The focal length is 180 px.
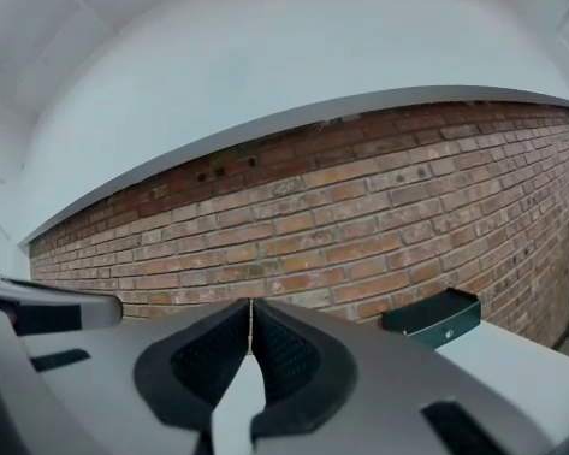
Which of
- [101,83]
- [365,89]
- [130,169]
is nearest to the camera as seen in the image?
[365,89]

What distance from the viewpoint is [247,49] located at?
0.477m

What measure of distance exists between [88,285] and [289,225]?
43.90 inches

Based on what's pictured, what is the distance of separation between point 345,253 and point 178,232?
570mm

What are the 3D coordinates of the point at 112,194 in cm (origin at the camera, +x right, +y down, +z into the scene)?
(-84.2, -14.9, 64.6)

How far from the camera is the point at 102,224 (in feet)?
2.106

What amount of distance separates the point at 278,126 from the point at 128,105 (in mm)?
714

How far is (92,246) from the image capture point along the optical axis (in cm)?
64.3

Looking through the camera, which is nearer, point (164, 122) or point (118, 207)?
point (164, 122)

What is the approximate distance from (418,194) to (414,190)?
17mm

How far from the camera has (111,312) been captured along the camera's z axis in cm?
9.7

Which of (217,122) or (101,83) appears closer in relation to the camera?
(217,122)

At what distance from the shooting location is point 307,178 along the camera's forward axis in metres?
0.566

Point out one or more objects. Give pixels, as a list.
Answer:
- box (430, 318)

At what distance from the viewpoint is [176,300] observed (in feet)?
1.887

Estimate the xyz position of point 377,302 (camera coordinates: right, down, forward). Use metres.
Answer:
(0.281, 0.226, 0.520)

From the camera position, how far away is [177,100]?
0.485 metres

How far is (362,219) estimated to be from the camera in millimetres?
543
